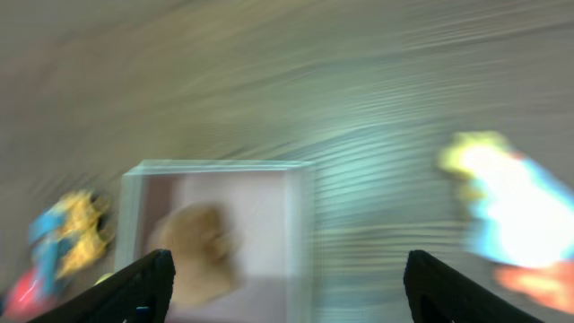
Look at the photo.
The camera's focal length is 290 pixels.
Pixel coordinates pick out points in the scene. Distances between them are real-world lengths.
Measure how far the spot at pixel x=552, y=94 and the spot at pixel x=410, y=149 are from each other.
6.4 inches

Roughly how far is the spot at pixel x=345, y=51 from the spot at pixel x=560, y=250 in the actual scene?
12.0 inches

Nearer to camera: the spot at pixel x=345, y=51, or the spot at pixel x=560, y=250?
The spot at pixel x=560, y=250

